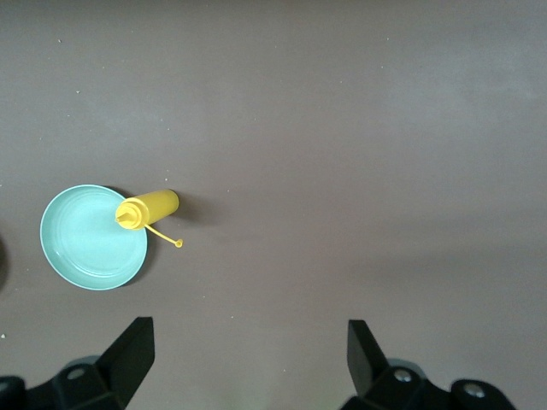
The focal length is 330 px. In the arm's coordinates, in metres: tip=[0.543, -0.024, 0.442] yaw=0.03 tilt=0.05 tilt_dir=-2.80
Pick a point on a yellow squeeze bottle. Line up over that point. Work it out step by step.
Yellow squeeze bottle: pixel (138, 213)
Going straight down, the gripper lands at: (278, 207)
Offset right in the image ≈ -0.196 m
Offset up in the image ≈ 0.013 m
Image right, in the arm's axes = (cos(yaw), sin(yaw)) = (cos(0.03), sin(0.03)) = (1.000, 0.030)
Image up, in the arm's axes = (-sin(yaw), cos(yaw)) = (-0.030, 1.000)
Move = offset right × image right + offset up × image up = -0.196 × (1.000, 0.030) + 0.013 × (-0.030, 1.000) = (-0.196, 0.007) m
New position = tip + move = (0.543, -0.024) + (-0.196, 0.007) = (0.347, -0.017) m
Distance to move = √((-0.196)² + 0.007²) = 0.196 m
Lined up already (within 0.02 m)? 0.196 ≥ 0.02, so no
